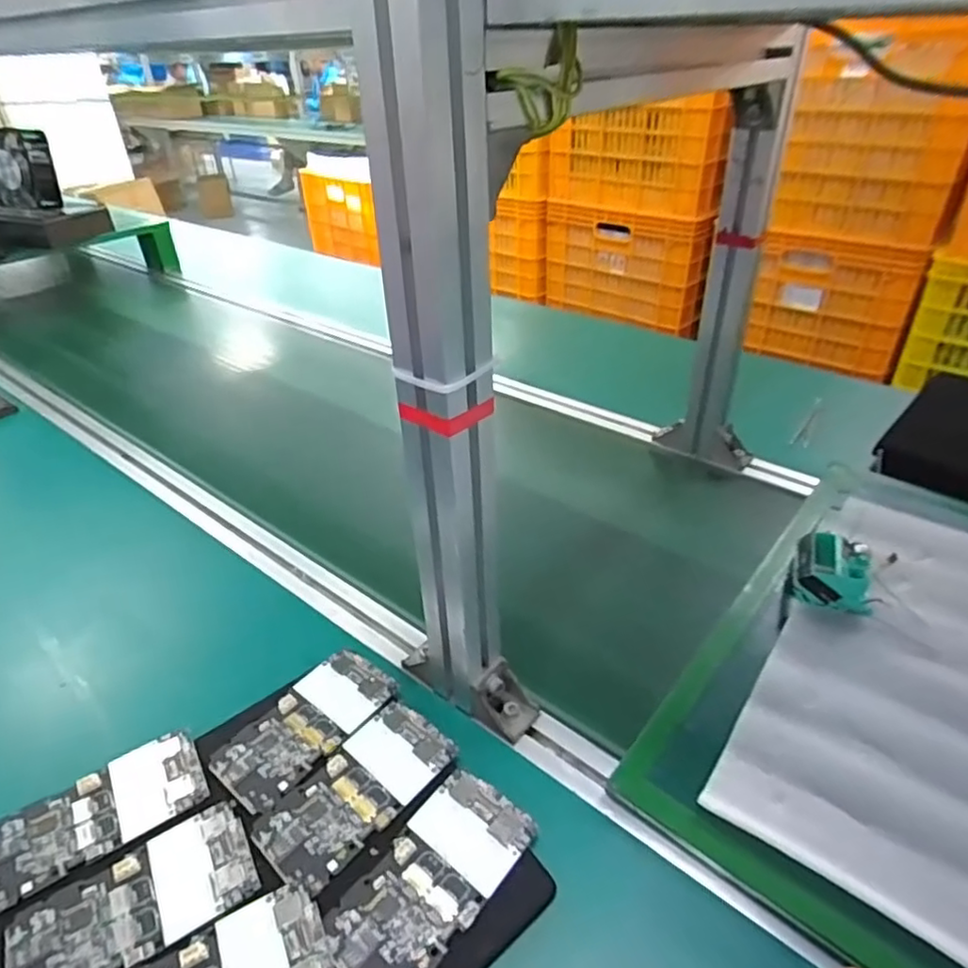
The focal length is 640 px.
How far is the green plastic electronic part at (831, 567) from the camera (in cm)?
54.7
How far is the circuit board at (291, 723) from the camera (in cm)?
46.9
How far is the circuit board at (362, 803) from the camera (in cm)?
42.7
